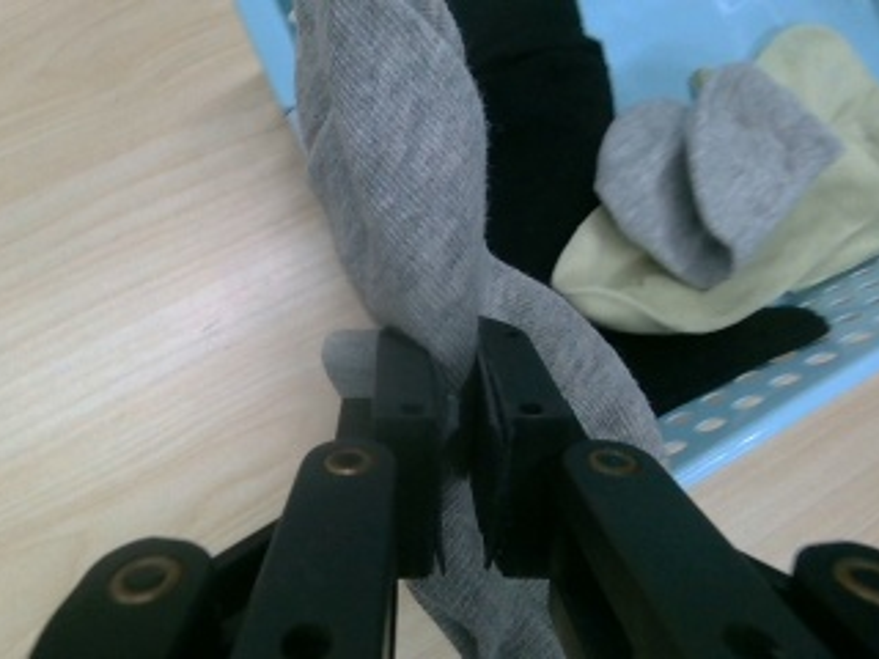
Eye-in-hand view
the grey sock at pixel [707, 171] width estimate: 0.087 metres
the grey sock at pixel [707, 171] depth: 0.221 metres
